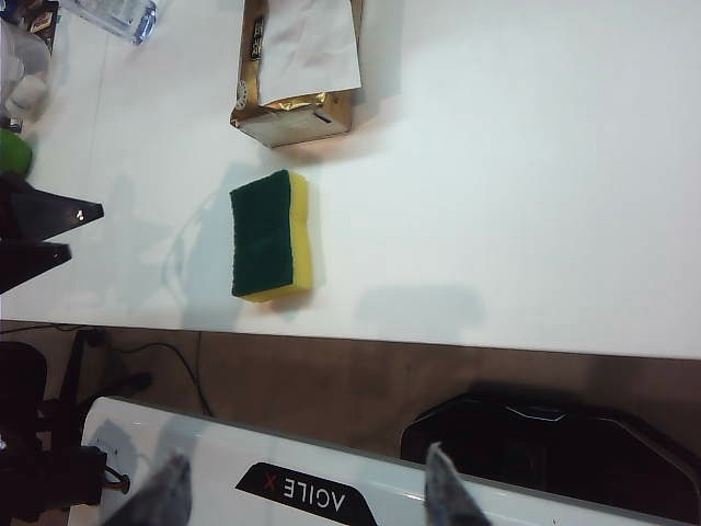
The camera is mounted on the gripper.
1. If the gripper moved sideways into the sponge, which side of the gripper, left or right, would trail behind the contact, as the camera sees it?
right
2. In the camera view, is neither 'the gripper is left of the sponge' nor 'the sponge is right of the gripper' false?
no
